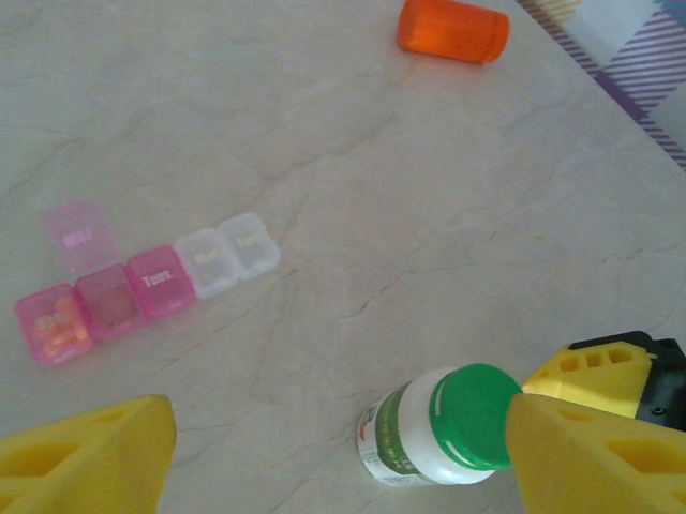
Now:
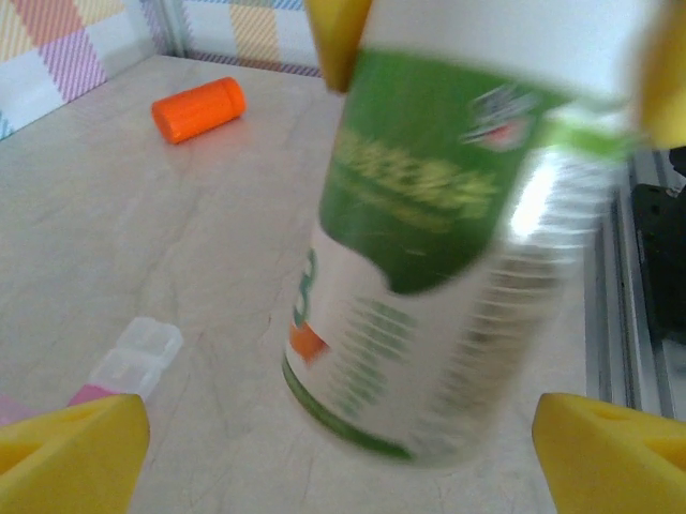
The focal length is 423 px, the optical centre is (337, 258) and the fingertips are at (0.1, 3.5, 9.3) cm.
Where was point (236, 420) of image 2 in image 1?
[267, 383]
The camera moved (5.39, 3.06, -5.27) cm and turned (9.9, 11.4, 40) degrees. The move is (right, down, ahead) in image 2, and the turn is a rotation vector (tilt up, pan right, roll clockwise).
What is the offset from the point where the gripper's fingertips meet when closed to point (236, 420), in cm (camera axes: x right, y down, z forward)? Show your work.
In image 1: (267, 383)
Lens distortion: small
Without the rotation = (267, 383) rotated by (-9.9, -11.4, -40) degrees = (311, 516)
Parallax in y = 516 - 420 = 96 px
Pixels from centre = 516 - 258 = 258 px
Depth = (focal length * move down - pixels from centre * move ahead) / parallax = (423 * 3.06 - 258 * (-5.27)) / 96 = (1294.38 - (-1359.66)) / 96 = 2654.04 / 96 = 27.6 cm
Right of the camera = (x - centre x) * depth / focal length = (236 - 337) * 27.6 / 423 = -6.6 cm
Down from the camera = (y - centre y) * depth / focal length = (420 - 258) * 27.6 / 423 = 10.6 cm
From the fingertips = (right, down, depth) - fingertips = (-6.6, 10.6, 27.6) - (0.1, 3.5, 9.3) = (-6.7, 7.1, 18.3) cm
Is that point where the fingertips would close? no
